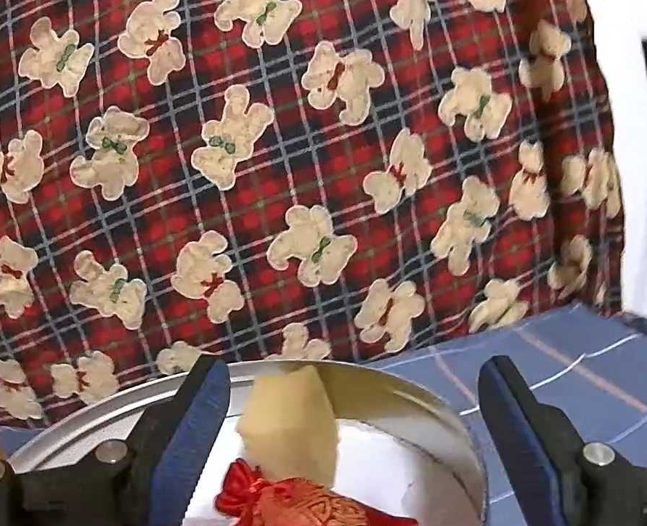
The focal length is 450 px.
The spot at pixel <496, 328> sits 427 mm from the camera.
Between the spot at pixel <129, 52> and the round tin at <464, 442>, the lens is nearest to the round tin at <464, 442>.
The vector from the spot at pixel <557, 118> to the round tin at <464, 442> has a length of 334 mm.
